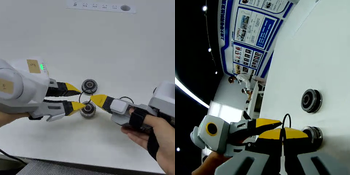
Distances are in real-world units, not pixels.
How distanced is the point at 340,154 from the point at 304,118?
114 millimetres

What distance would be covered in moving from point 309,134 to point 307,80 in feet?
0.420

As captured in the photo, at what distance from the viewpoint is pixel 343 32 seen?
0.354 ft

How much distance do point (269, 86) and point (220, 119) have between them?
0.478 metres

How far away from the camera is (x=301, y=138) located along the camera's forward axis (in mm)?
77

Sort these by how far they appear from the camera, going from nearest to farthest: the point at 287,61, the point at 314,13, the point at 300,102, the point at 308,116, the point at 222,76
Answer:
the point at 308,116, the point at 300,102, the point at 314,13, the point at 287,61, the point at 222,76

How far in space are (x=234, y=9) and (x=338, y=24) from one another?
2503 millimetres

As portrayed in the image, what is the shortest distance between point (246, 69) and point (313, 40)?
3.709 meters

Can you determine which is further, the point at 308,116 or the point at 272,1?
the point at 272,1

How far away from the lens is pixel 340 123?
0.091 m

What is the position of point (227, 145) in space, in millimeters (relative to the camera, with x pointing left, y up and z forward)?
(83, -123, 174)

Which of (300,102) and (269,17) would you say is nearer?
(300,102)

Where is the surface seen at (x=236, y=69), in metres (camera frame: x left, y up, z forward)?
(1.119, 0.747, 3.942)

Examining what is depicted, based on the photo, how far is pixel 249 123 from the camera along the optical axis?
0.182m

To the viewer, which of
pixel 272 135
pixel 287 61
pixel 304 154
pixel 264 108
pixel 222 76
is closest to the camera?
pixel 304 154

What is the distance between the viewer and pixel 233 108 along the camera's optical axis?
3.873 metres

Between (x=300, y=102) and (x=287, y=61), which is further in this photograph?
(x=287, y=61)

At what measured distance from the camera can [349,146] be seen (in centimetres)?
6.3

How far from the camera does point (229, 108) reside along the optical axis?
3846 mm

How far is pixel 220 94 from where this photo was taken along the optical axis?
4040mm

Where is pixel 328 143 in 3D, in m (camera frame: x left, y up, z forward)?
(-0.089, -0.084, 0.099)

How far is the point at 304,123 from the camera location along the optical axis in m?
0.175

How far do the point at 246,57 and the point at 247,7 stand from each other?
1779mm
